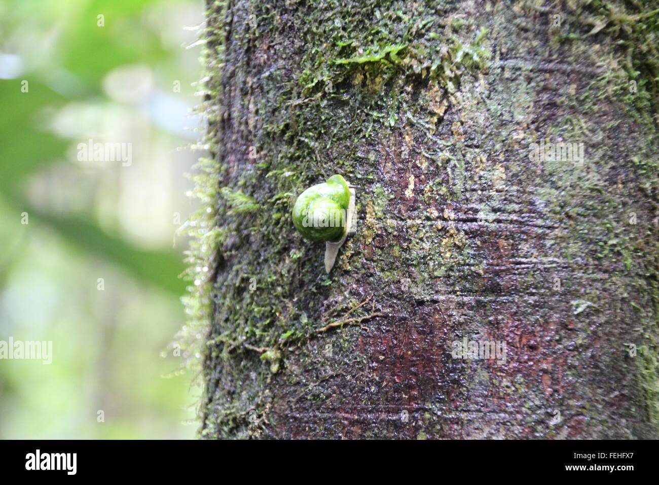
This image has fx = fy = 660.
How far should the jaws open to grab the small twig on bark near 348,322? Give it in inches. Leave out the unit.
0.1

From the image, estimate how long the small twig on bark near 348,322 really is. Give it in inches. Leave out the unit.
1.3

